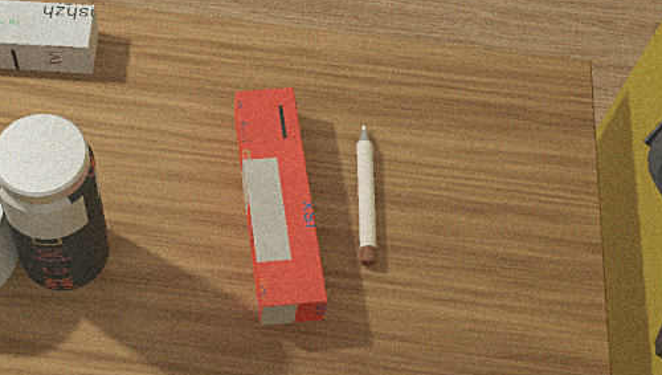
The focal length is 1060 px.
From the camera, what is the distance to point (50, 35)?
0.86m

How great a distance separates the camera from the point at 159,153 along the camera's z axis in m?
0.86

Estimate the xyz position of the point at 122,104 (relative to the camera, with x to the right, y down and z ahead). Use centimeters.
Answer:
(-17.6, -7.0, 87.7)

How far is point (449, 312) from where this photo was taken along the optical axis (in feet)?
2.69

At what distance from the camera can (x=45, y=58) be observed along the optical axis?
2.850 feet

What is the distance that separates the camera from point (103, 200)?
83.2cm

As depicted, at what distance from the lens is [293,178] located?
81.7 centimetres

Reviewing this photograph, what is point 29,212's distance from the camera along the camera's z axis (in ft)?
2.21

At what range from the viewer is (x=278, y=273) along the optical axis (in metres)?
0.78

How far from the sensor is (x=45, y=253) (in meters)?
0.73
